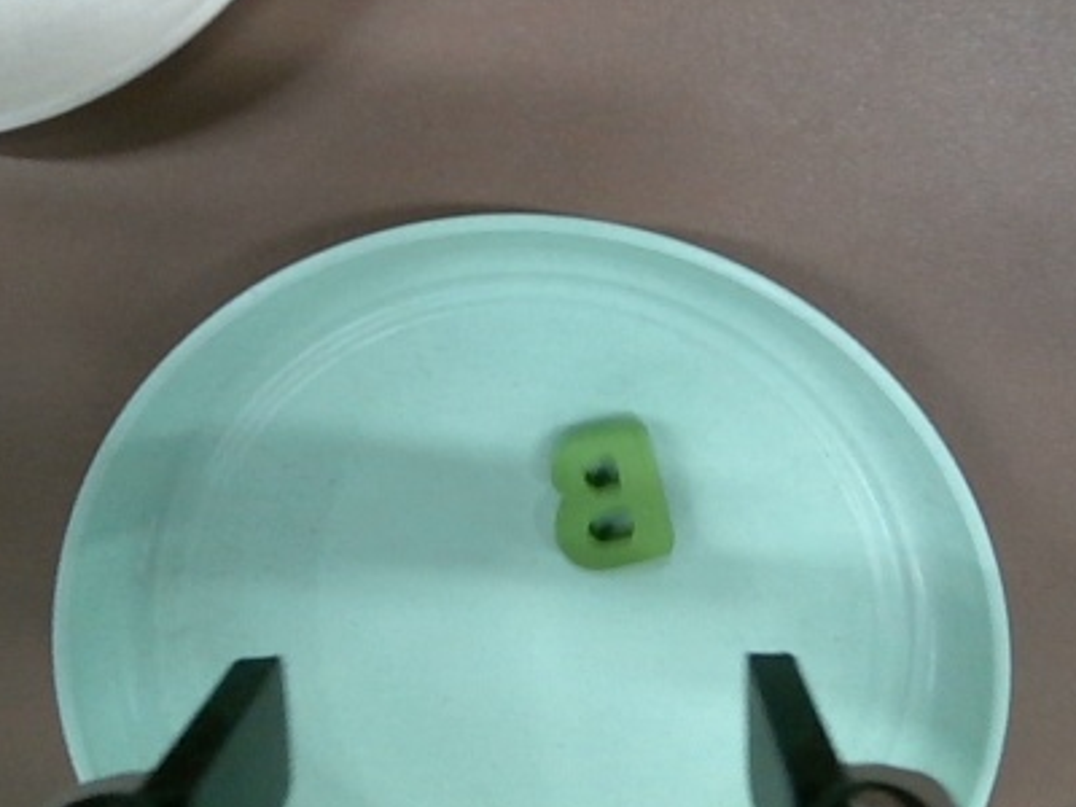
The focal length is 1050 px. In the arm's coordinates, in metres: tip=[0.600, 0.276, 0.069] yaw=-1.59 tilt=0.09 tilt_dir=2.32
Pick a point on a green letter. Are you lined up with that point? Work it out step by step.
Green letter: at (611, 493)
Spot straight below the gripper: (551, 531)
Offset right in the picture ≈ 0.014 m
Offset up in the picture ≈ 0.010 m
Picture right, in the arm's axes = (cos(yaw), sin(yaw)) = (cos(-1.59), sin(-1.59)) = (-0.019, -1.000)
Picture up, in the arm's axes = (-sin(yaw), cos(yaw)) = (1.000, -0.019)
Move = offset right * picture right + offset up * picture up = 0.014 * (-0.019, -1.000) + 0.010 * (1.000, -0.019) = (0.010, -0.014) m
New position = tip + move = (0.600, 0.276) + (0.010, -0.014) = (0.610, 0.262) m
Distance to move = sqrt(0.010^2 + (-0.014)^2) = 0.017 m
Lined up (within 0.02 m)? 0.017 < 0.02, so yes
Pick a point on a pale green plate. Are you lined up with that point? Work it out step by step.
Pale green plate: at (259, 550)
Spot straight below the gripper: (551, 531)
Offset right in the picture ≈ -0.064 m
Offset up in the picture ≈ -0.004 m
Picture right, in the arm's axes = (cos(yaw), sin(yaw)) = (cos(-1.59), sin(-1.59)) = (-0.019, -1.000)
Picture up, in the arm's axes = (-sin(yaw), cos(yaw)) = (1.000, -0.019)
Move = offset right * picture right + offset up * picture up = -0.064 * (-0.019, -1.000) + (-0.004) * (1.000, -0.019) = (-0.003, 0.064) m
New position = tip + move = (0.600, 0.276) + (-0.003, 0.064) = (0.597, 0.340) m
Distance to move = sqrt((-0.003)^2 + 0.064^2) = 0.064 m
Lined up (within 0.02 m)? 0.064 >= 0.02, so no
